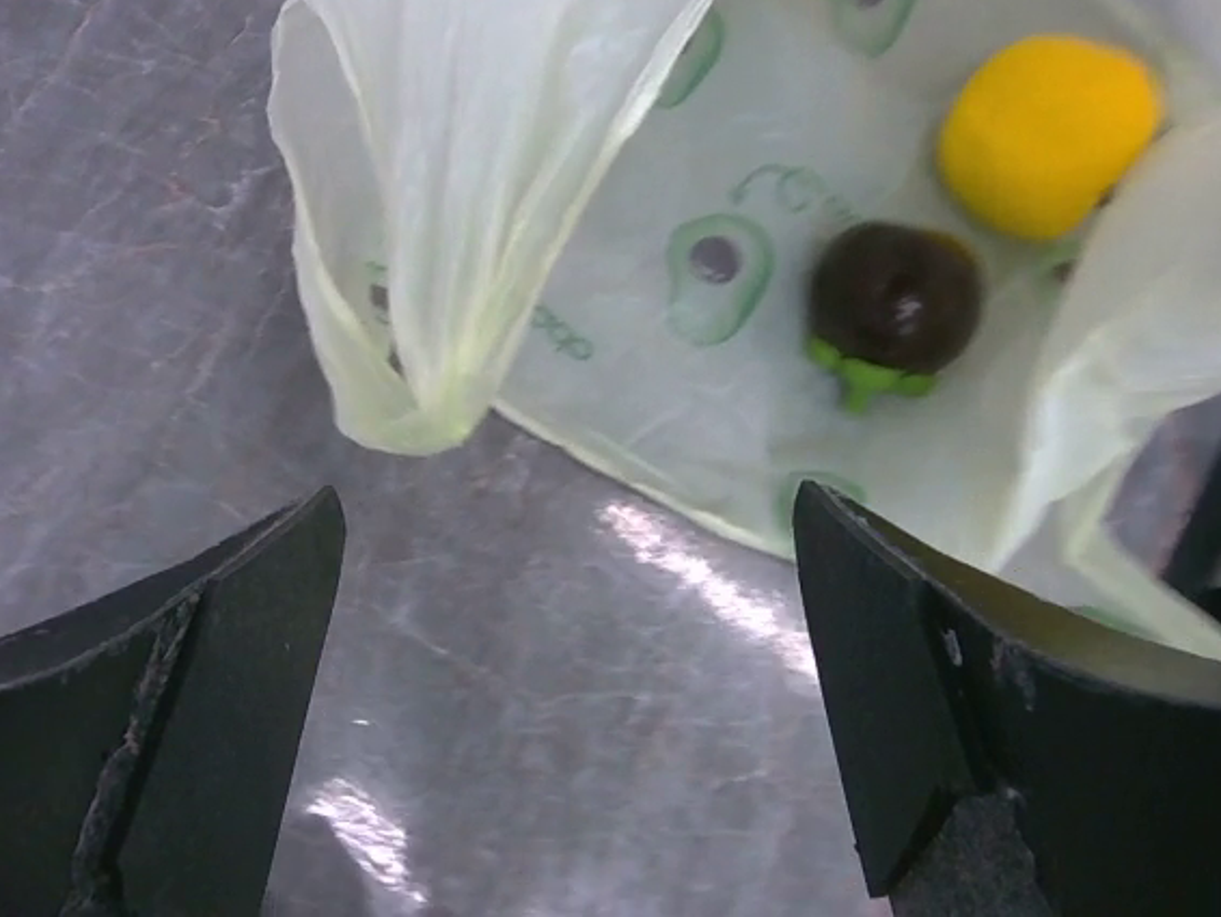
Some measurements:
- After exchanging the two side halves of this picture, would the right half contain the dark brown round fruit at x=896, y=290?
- No
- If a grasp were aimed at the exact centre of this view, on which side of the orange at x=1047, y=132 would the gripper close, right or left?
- Left
